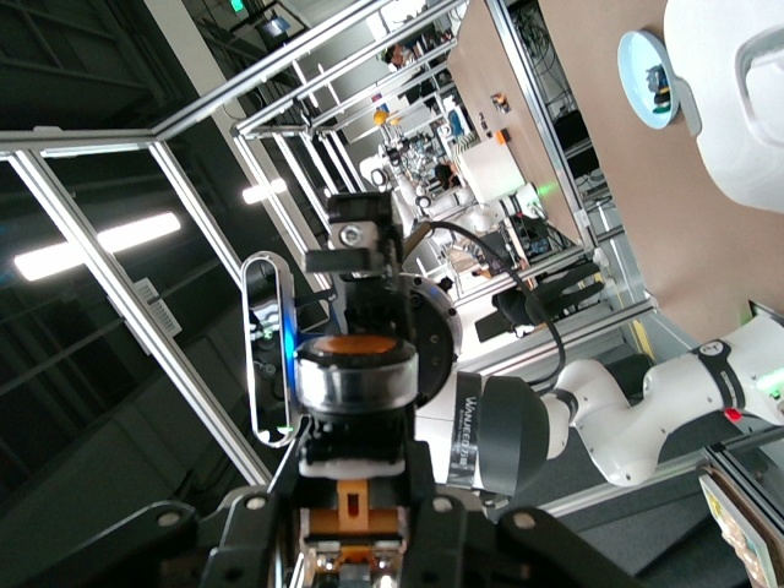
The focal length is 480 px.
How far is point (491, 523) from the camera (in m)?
0.116
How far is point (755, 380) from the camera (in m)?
0.798
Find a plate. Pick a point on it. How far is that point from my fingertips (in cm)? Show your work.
Where the fingertips would meet: pixel (363, 468), depth: about 16.4 cm
Plate: pixel (643, 60), depth: about 83.5 cm
Forward = object depth - fingertip depth = 83.5 - 16.4 = 67.1 cm
Right of the fingertips: about 45.4 cm
Down from the fingertips: about -47.9 cm
Distance = sqrt(forward^2 + right^2 + down^2) = sqrt(67.1^2 + 45.4^2 + (-47.9)^2) = 94.1 cm
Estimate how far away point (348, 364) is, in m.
0.130
